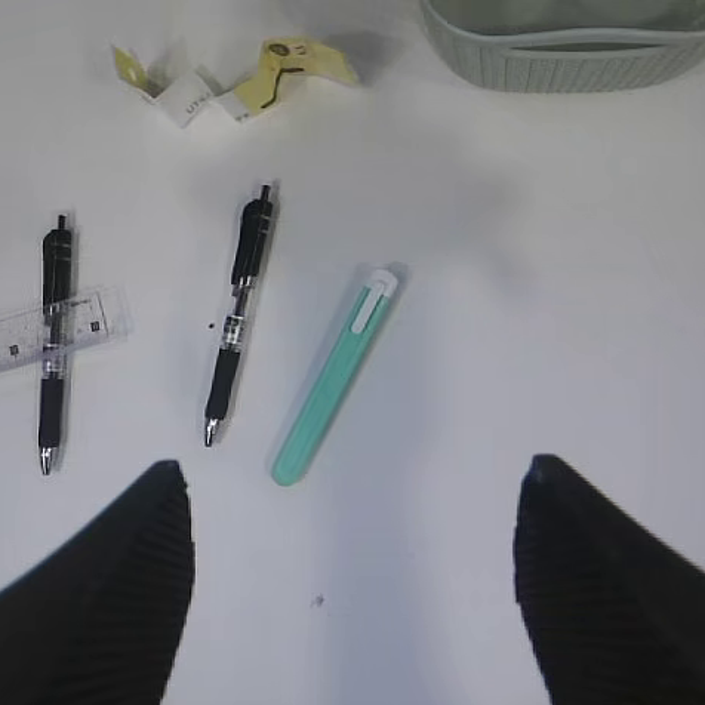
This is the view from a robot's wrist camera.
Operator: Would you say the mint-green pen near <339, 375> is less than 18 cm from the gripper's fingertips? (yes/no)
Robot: No.
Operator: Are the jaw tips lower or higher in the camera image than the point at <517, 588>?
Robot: Higher.
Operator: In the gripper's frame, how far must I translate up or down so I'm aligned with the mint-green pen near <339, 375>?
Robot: Down 10.9 cm.
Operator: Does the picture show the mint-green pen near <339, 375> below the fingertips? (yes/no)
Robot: No.
